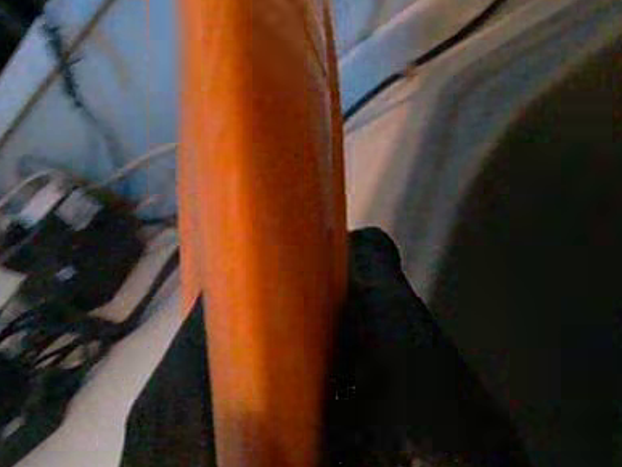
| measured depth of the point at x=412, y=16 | 0.447m. |
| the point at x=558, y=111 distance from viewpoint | 0.334m. |
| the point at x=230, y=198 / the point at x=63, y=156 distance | 0.695m. |
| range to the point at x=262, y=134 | 0.060m. |
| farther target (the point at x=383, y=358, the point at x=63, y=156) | The point at x=63, y=156. |
